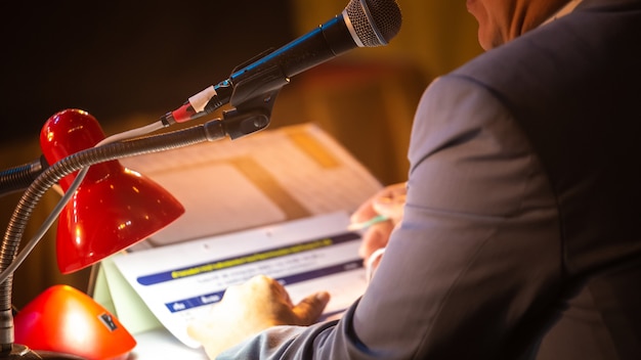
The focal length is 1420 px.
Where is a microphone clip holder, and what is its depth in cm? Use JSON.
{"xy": [249, 116], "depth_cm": 126.4}
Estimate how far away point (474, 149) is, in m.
1.19
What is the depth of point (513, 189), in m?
1.18
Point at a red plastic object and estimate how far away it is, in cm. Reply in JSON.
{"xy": [101, 197], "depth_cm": 136.6}
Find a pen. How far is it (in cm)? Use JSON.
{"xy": [367, 223], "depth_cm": 168.0}
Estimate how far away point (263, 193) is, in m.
1.76
